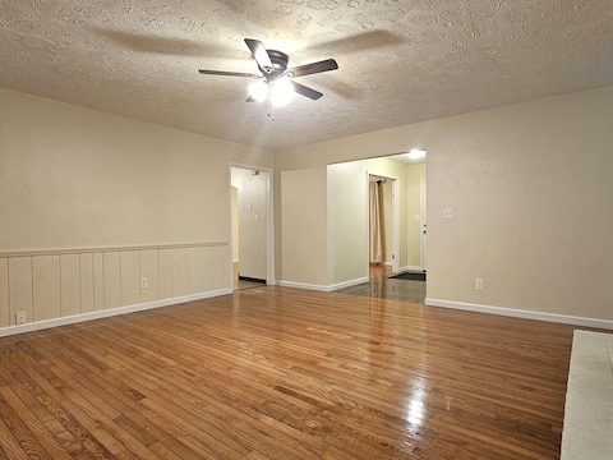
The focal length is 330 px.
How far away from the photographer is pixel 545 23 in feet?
6.85

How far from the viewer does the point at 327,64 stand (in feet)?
7.68

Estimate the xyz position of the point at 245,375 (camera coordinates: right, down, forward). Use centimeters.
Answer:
(-42, 104, 243)

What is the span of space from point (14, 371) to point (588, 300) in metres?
5.05

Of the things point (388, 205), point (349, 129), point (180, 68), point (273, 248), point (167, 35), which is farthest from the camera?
point (388, 205)

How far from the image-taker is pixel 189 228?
5061mm

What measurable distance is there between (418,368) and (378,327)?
1.01 metres

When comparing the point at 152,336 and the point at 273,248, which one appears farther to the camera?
the point at 273,248

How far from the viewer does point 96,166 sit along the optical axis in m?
4.21

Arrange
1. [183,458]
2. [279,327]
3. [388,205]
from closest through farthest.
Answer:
[183,458] → [279,327] → [388,205]

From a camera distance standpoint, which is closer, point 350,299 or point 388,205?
point 350,299

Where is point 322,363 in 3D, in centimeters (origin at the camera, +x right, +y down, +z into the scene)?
(13, 103, 256)

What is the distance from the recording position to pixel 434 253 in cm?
420

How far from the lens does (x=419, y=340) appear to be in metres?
2.96

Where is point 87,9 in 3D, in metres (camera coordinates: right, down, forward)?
(-1.35, -1.38, 2.22)

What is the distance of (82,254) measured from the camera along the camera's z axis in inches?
161

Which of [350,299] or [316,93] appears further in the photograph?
[350,299]

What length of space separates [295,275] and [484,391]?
4.12m

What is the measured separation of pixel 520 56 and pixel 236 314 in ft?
12.7

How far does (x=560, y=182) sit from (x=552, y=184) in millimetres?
72

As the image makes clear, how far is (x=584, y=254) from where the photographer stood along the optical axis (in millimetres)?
3151

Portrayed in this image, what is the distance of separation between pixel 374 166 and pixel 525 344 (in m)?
4.43

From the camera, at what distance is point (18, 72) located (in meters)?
3.16
